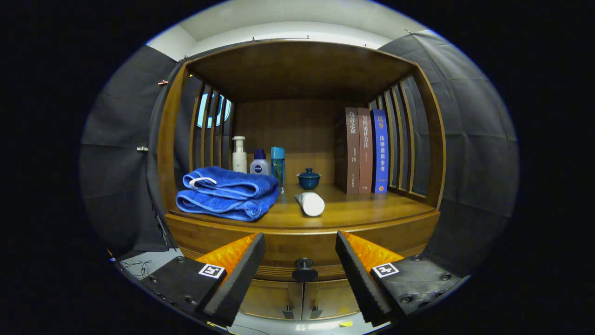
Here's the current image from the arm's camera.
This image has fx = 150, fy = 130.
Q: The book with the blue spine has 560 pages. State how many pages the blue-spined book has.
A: 560 pages
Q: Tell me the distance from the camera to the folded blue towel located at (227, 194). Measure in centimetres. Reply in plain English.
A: Roughly 22 cm from the viewpoint.
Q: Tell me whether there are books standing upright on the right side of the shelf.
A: Yes, there are.
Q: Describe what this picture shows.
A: A two-jawed gripper faces a wooden cabinet holding a folded blue towel, some bottles, a small dark lidded pot, a white object and three upright books.
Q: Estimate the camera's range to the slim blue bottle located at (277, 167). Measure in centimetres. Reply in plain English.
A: I'd say 41 cm.
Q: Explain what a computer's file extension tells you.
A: It indicates the type of a file, which helps the computer choose a program to open it.
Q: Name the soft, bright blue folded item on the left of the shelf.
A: A towel
